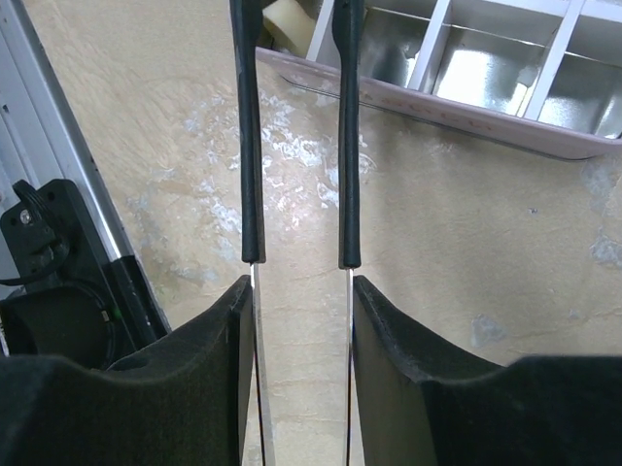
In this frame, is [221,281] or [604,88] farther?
[221,281]

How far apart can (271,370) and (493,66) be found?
0.21m

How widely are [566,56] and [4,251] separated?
0.38m

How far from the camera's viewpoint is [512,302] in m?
0.21

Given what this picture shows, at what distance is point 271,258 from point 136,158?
0.375 feet

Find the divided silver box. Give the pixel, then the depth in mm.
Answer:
[509,58], 203 mm

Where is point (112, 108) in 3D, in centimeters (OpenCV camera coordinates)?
(-13.3, -8.3, 28.0)

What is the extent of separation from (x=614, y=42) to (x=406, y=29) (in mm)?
94

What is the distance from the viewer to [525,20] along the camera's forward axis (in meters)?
0.17

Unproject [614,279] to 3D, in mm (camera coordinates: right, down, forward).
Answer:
(145, 22, 200)

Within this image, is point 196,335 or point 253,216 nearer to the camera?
point 196,335

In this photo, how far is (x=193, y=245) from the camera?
26.9 centimetres

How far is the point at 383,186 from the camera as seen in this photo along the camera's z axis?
23.0 centimetres

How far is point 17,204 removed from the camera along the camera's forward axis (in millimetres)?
295

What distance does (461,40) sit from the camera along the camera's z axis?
0.688 ft

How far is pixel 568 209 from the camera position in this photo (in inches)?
8.02

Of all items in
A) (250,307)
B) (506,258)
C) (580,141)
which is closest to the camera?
(250,307)

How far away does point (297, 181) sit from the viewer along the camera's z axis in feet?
0.80
